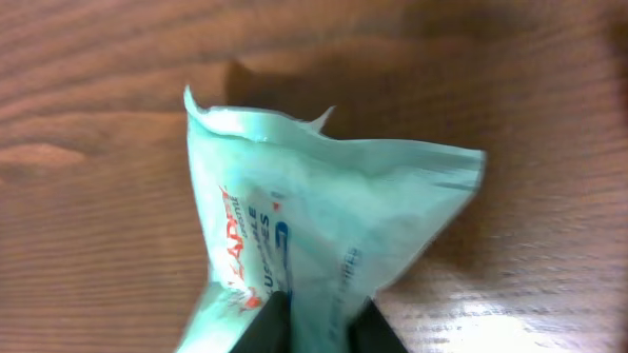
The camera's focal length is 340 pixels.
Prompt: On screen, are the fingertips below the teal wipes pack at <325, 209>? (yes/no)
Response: yes

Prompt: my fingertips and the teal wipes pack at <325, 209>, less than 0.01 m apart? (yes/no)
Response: no

